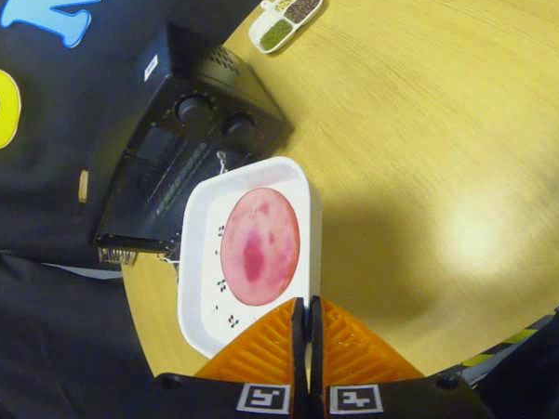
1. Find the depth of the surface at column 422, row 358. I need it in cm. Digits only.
21.0
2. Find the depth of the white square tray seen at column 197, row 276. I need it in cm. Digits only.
24.0
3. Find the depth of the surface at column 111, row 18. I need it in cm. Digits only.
47.6
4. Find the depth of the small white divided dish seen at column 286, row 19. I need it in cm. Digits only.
45.6
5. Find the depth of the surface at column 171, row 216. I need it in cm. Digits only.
47.9
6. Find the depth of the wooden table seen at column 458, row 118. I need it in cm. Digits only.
24.3
